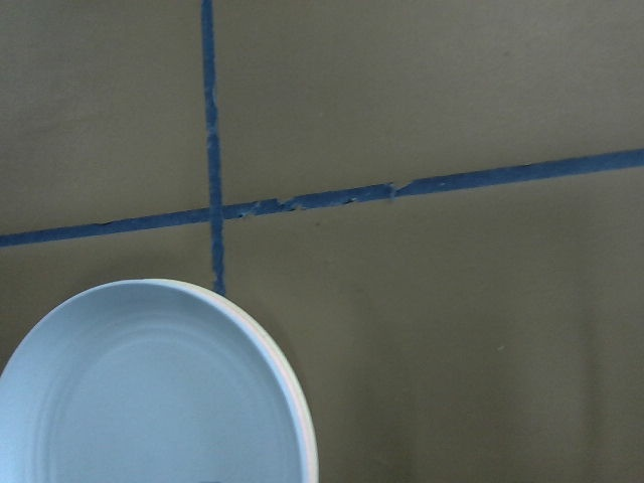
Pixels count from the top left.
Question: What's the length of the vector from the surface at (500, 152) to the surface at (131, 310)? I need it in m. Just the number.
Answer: 0.260

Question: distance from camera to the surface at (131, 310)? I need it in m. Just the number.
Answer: 0.314

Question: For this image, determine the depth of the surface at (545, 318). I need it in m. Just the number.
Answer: 0.269

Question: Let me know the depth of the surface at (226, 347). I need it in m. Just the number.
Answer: 0.300

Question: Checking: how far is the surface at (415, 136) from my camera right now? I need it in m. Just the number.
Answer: 0.299

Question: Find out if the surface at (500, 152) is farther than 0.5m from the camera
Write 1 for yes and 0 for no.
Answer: 0

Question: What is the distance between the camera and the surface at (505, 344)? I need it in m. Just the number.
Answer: 0.274

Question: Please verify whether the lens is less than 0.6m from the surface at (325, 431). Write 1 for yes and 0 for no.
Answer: 1

